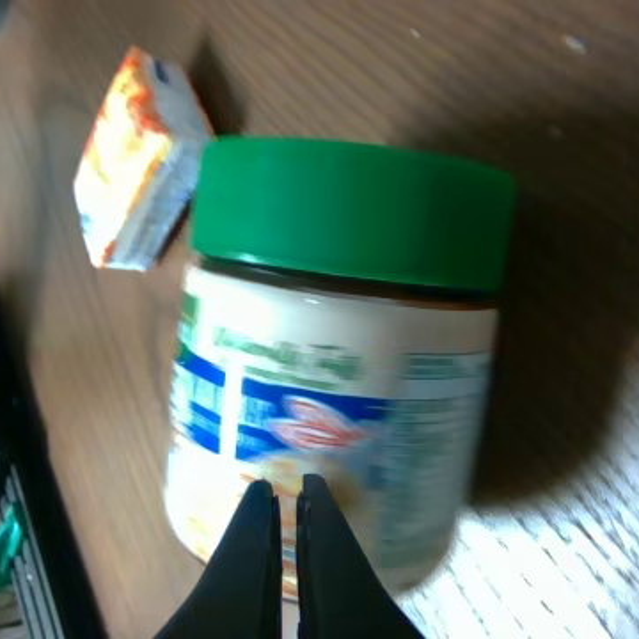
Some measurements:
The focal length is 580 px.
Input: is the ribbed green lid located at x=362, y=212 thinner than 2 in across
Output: yep
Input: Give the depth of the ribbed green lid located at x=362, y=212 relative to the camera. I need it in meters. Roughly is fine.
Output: Around 0.10 m.
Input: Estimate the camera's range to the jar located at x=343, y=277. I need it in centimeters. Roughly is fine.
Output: It's roughly 10 cm from the lens.
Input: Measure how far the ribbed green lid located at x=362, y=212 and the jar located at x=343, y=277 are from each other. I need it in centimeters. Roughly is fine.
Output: The distance is about 1 cm.
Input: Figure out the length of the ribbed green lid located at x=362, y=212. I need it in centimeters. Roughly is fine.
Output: It's 6 cm long.
